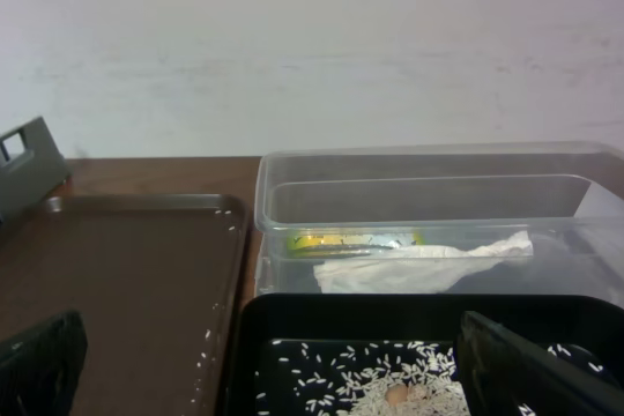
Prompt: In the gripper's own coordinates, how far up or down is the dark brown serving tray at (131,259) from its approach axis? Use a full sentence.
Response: The TCP, moving up or down in the gripper's own frame to center on the dark brown serving tray at (131,259), needs to go 14.4 centimeters down.

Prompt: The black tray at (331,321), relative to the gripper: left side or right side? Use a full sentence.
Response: To reach the black tray at (331,321), the hand has to go right.

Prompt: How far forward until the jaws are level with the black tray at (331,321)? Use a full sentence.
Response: Along the tool axis, the black tray at (331,321) sits beyond the tool tip by 15.5 centimeters.

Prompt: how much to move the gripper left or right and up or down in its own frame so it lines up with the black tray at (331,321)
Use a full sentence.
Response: The alignment correction needed for the black tray at (331,321) in gripper coordinates is 5.0 centimeters right and 13.0 centimeters down.

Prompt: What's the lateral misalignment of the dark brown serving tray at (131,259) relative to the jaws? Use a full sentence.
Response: The side-to-side move that centers the gripper on the dark brown serving tray at (131,259) is 14.3 centimeters left.

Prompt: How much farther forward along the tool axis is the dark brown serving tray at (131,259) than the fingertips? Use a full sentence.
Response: The forward distance from the fingertips along the tool axis to the dark brown serving tray at (131,259) is 26.4 centimeters.

